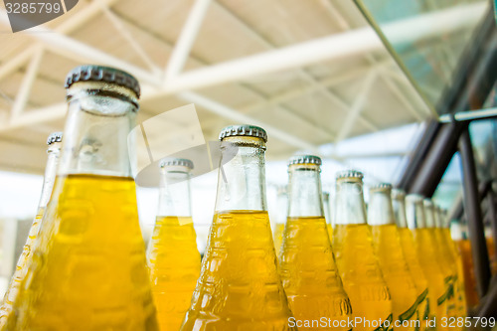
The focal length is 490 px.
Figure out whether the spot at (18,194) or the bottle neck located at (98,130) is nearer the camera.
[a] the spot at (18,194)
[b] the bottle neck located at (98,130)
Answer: b
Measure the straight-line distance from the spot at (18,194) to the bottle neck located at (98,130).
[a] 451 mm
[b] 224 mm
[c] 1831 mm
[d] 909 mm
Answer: b
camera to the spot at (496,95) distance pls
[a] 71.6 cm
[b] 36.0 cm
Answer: a
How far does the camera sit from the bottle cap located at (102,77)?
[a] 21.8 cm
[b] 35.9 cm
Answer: a
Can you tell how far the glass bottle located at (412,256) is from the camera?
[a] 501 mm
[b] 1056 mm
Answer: a
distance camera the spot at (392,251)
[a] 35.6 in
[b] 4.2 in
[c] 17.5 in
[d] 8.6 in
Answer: c
